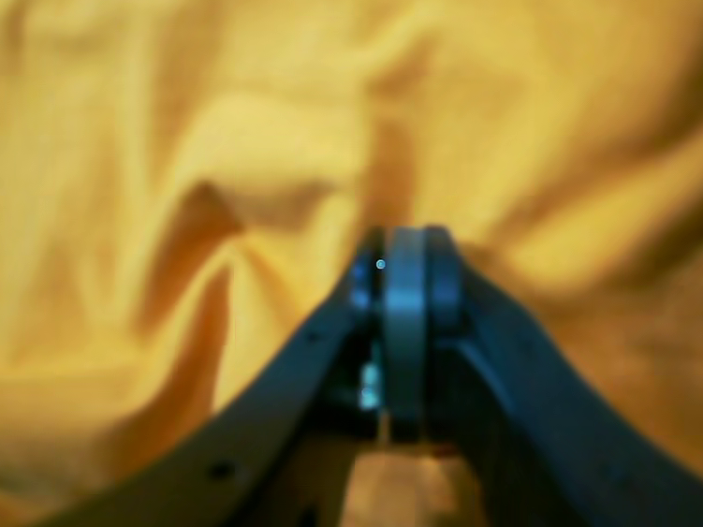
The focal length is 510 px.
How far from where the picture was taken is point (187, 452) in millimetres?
63

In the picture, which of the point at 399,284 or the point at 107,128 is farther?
the point at 107,128

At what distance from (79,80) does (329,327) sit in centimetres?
15.3

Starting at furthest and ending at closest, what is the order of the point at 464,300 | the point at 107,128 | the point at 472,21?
the point at 107,128
the point at 472,21
the point at 464,300

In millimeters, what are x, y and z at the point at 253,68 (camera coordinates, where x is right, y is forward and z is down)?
(-27, 155, -55)

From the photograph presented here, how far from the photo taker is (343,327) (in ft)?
0.285

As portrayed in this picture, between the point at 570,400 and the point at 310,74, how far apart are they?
114 mm

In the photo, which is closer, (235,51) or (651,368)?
(651,368)

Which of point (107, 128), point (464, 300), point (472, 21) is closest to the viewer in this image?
point (464, 300)

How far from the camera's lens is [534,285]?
115 mm

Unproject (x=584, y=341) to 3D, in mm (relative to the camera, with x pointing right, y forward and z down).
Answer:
(54, 112, 18)

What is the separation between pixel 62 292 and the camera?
7.53 inches

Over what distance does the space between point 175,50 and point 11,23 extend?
7.8cm

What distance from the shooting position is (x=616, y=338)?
0.109m

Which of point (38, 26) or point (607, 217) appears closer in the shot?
point (607, 217)

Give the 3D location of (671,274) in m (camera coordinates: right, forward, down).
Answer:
(0.070, 0.104, 0.002)

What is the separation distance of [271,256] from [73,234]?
0.284ft

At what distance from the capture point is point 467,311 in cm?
8.8

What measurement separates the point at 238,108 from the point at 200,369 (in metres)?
0.076

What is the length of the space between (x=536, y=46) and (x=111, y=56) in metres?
0.137

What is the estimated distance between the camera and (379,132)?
0.449 feet

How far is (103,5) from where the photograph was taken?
0.180 meters

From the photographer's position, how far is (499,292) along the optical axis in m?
0.092
